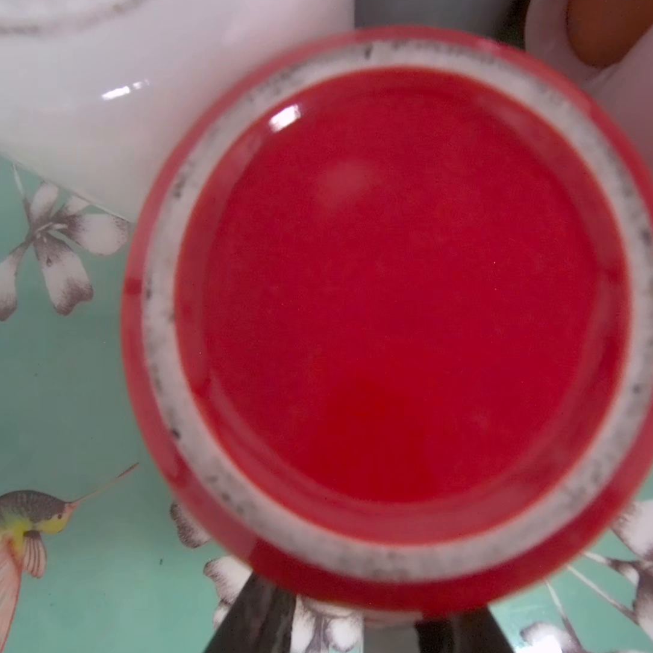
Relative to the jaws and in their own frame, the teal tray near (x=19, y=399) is 4.7 inches to the left, 0.1 inches up and 2.3 inches forward.
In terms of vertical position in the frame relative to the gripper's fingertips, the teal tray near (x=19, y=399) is further up.
